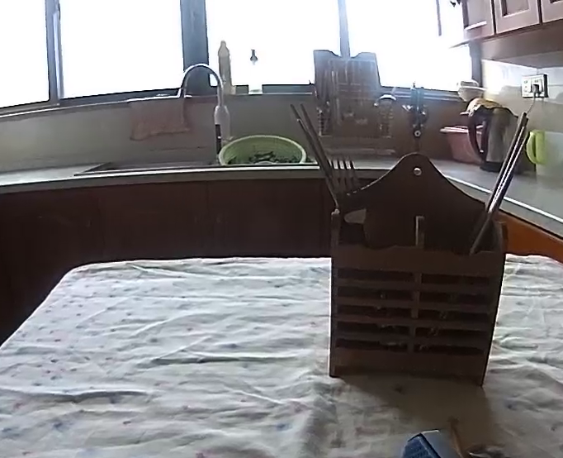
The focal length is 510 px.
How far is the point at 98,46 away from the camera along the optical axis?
85.90 inches

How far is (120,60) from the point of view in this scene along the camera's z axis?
2.20 metres

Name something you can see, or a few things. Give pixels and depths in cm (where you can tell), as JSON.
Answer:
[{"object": "wooden utensil holder", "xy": [412, 293], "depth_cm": 41.0}, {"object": "sink", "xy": [196, 164]}, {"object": "flowered cloth", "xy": [181, 376], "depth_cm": 42.1}]

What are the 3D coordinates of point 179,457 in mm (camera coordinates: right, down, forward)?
(-65, 152, 312)

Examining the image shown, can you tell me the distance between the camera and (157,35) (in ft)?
7.20

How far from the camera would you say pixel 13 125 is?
6.718ft

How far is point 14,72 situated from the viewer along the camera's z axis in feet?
7.05

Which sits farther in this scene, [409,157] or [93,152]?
[93,152]

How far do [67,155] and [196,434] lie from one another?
1994 mm

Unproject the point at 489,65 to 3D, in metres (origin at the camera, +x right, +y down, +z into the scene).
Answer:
(1.006, -0.780, 2.197)

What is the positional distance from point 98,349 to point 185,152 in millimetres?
1676

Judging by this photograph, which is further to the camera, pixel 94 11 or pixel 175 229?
pixel 94 11

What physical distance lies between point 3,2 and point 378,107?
1.82 m

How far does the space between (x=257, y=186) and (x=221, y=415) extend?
4.092ft

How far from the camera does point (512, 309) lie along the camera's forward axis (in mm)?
581

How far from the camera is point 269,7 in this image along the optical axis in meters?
2.20

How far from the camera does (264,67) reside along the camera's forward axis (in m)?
2.24

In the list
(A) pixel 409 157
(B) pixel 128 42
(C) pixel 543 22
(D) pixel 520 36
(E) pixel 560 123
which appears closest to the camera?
(A) pixel 409 157
